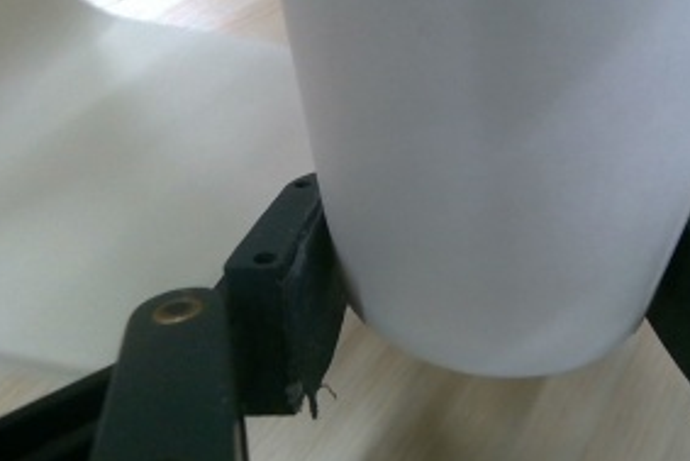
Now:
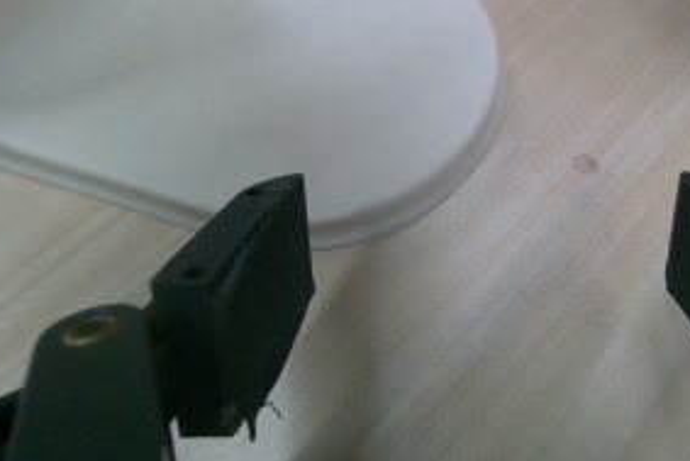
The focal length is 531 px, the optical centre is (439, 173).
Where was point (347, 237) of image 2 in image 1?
hidden
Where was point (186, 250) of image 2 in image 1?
on the gripper
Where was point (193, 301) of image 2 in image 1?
on the gripper
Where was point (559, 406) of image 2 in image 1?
out of view
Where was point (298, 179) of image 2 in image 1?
on the gripper
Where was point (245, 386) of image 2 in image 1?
on the gripper
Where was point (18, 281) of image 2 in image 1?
out of view
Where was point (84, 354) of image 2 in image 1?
on the gripper
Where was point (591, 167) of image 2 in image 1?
hidden
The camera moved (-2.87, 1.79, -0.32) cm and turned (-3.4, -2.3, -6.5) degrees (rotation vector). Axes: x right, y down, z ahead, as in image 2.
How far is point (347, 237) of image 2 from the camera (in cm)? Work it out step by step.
Same point in image 1: hidden, so can't triangulate
Depth by eye ≈ 12.7 cm
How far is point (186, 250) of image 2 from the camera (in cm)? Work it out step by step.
Same point in image 1: it moves with the camera, so can't triangulate
Depth by eye ≈ 7.1 cm
